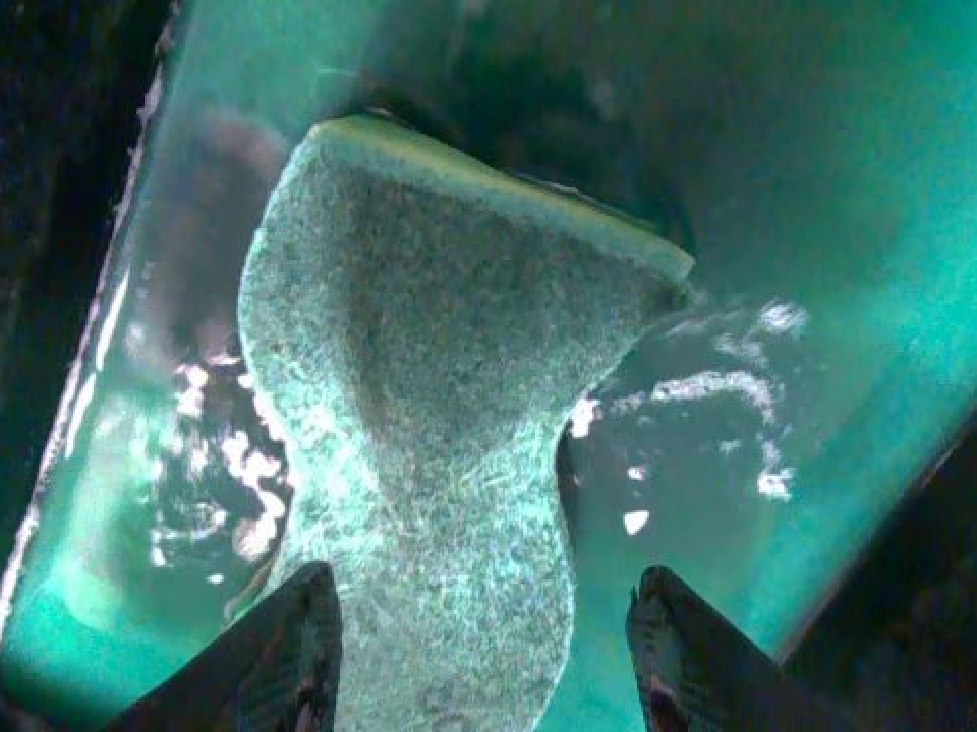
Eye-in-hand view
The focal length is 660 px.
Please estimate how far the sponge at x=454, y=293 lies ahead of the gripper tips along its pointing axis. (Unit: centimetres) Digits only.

3.8

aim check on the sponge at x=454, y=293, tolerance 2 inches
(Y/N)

Y.

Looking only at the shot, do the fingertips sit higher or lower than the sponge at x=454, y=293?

Lower.

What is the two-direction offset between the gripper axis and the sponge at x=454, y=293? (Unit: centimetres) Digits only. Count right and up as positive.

(-0.4, 3.3)

